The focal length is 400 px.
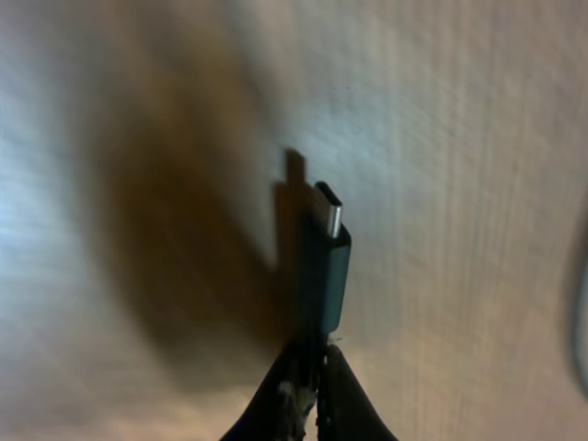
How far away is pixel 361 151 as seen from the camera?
0.073m

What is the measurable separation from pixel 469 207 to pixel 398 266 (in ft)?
0.068

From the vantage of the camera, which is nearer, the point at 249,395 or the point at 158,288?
the point at 158,288

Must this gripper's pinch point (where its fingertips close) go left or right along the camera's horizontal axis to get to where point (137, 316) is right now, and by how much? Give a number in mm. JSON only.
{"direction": "left", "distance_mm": 34}

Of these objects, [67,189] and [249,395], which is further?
[249,395]

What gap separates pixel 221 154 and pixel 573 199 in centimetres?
8.7

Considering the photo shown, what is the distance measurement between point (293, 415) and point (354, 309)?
0.113 feet

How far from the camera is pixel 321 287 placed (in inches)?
3.06

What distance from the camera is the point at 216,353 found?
0.088m

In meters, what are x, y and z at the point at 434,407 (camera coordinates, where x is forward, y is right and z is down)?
(0.128, 0.046, 0.062)

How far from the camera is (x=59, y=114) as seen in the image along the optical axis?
2.27 inches

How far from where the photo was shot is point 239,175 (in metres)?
0.069

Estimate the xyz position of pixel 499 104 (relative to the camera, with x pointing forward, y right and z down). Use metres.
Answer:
(0.075, 0.040, -0.023)

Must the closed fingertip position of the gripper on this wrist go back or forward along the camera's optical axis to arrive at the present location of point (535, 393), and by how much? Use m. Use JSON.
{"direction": "forward", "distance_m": 0.049}

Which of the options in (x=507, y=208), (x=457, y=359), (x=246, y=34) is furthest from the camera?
(x=457, y=359)

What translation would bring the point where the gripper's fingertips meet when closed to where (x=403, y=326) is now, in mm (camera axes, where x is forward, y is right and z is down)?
(7, 24, -6)

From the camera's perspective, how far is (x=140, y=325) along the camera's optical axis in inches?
3.13

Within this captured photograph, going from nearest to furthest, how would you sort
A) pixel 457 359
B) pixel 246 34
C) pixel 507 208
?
pixel 246 34
pixel 507 208
pixel 457 359

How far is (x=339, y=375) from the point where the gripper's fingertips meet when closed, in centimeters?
2.3

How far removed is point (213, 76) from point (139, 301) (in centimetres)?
4.4

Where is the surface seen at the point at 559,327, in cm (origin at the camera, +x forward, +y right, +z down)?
(12.5, 8.7, 3.5)

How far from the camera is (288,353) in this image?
0.273 feet

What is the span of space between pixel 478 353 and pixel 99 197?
112 mm

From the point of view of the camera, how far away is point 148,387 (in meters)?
0.090

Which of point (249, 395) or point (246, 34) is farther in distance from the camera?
point (249, 395)

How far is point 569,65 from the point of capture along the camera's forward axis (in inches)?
2.96
